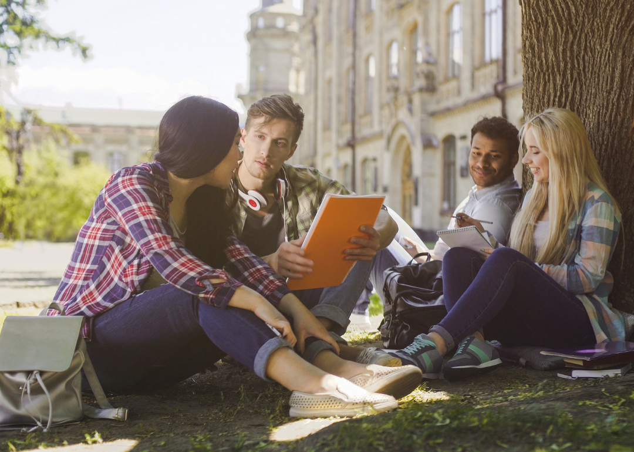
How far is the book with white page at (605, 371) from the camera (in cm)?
298.2
